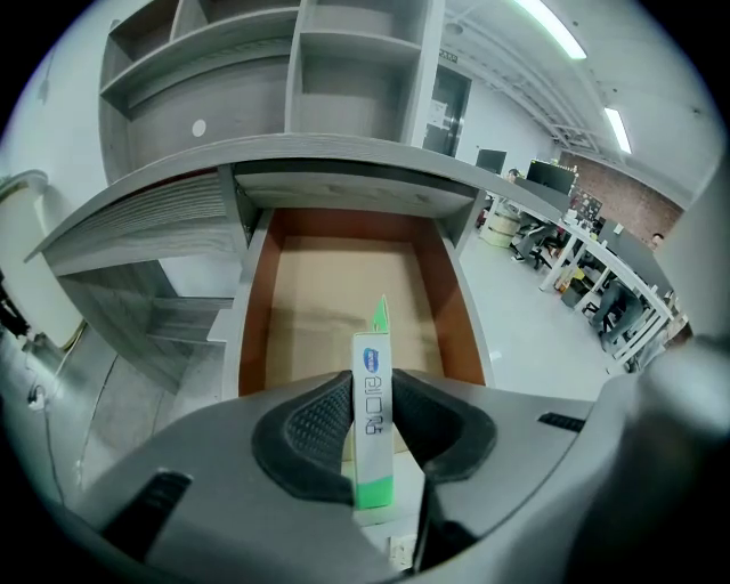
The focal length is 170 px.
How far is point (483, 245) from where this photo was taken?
6.579 feet

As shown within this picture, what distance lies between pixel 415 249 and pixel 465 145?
3674 millimetres

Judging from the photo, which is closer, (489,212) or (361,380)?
(361,380)

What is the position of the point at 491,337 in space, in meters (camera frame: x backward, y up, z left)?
(-0.894, -0.294, -0.760)

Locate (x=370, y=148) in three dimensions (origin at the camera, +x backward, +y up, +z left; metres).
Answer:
(-0.074, 0.071, -0.002)

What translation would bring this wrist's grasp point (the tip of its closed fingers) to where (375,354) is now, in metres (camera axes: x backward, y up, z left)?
(0.011, 0.014, 0.002)

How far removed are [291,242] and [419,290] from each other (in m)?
0.175

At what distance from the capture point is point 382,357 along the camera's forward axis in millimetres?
99

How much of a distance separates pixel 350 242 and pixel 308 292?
0.091 m

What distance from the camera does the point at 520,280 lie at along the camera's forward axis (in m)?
1.487

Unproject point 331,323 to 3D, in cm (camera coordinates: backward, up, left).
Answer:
(-17.4, -3.6, 3.5)

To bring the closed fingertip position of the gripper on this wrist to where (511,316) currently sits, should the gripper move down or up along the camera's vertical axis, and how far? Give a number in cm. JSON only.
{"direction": "down", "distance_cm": 15.4}

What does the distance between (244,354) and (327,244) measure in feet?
0.532

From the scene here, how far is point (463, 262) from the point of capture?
1.546 metres

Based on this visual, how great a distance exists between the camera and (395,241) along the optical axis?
241 millimetres

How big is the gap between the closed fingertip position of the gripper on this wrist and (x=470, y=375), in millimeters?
88

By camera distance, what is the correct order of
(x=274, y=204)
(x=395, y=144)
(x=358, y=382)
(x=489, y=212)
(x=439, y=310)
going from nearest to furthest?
(x=395, y=144)
(x=358, y=382)
(x=274, y=204)
(x=439, y=310)
(x=489, y=212)

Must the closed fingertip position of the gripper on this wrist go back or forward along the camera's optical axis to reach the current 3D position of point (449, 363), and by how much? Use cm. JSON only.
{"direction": "forward", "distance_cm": 4.7}

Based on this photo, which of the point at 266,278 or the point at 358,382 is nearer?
the point at 358,382

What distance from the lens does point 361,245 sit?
228 mm

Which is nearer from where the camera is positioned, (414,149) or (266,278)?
(414,149)

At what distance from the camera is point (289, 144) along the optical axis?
66 millimetres

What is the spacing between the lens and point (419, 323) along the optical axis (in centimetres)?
18.6

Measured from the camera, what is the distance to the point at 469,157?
2.437m

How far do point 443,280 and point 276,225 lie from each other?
0.189 m

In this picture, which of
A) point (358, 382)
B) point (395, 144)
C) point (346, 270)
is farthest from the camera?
point (346, 270)

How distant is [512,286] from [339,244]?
1.827 metres
